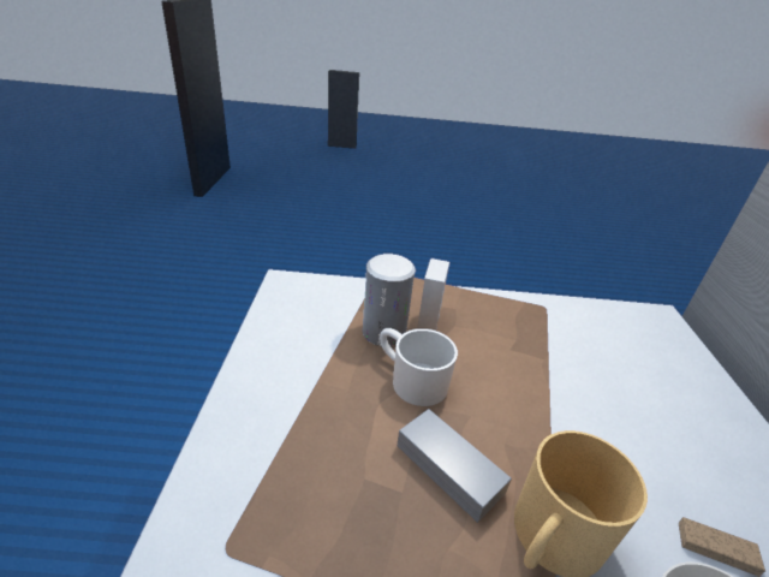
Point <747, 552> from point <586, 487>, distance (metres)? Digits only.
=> 0.155
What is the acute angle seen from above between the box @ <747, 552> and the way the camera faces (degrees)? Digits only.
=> 71
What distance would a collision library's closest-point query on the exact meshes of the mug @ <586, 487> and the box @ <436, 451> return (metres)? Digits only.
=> 0.013
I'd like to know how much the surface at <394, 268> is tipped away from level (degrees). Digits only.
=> 0
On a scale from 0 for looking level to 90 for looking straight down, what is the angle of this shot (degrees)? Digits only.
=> 34
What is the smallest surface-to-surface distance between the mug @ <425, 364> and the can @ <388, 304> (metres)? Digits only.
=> 0.012
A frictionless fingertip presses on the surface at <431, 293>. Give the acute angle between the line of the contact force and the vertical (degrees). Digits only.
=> 90
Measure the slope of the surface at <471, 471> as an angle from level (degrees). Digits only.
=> 0
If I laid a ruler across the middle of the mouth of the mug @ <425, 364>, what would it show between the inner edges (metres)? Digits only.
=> 0.071
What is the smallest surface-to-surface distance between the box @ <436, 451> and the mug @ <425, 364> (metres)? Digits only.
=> 0.027
